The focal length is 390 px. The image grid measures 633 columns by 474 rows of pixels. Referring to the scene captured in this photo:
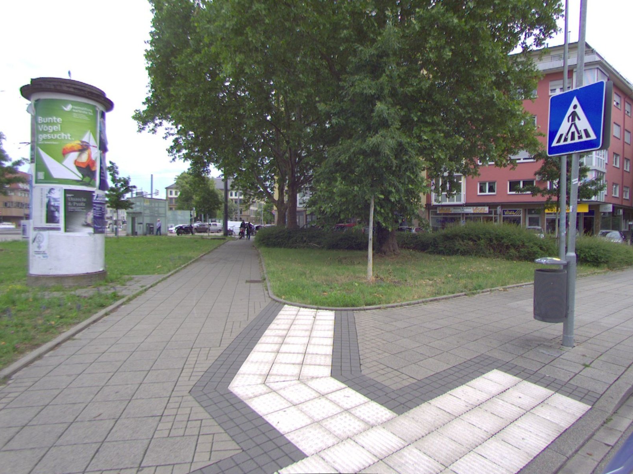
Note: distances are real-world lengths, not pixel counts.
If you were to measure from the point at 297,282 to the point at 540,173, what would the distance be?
14284 mm

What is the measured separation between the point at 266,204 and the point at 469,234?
80.9 feet

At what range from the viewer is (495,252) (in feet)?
55.3

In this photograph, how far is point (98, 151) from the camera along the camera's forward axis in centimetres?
875

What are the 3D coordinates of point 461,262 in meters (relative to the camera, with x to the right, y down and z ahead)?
(5.58, 0.96, 14.81)

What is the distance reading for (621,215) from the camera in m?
38.1

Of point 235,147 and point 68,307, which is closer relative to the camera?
point 68,307

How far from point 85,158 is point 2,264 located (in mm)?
9013

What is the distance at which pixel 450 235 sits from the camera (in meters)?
18.3

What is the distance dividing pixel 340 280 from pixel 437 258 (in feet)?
27.0

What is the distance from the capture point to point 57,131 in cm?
820

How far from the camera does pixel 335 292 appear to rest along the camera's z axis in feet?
26.0

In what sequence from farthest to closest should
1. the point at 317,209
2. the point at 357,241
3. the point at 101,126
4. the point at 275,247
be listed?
the point at 275,247
the point at 357,241
the point at 317,209
the point at 101,126

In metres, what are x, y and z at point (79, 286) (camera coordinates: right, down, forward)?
(-4.78, 0.97, 8.21)

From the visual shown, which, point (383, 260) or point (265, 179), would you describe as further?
point (265, 179)

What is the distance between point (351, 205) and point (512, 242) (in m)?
8.43

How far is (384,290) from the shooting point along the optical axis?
7654 millimetres

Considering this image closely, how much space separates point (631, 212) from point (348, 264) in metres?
42.5

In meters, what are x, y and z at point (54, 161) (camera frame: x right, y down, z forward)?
(-5.29, -1.47, 8.19)

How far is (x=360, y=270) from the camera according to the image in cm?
1145

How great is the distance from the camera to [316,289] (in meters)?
8.18

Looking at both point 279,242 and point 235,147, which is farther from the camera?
point 279,242

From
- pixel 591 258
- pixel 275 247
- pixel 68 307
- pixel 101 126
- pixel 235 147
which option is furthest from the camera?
pixel 275 247
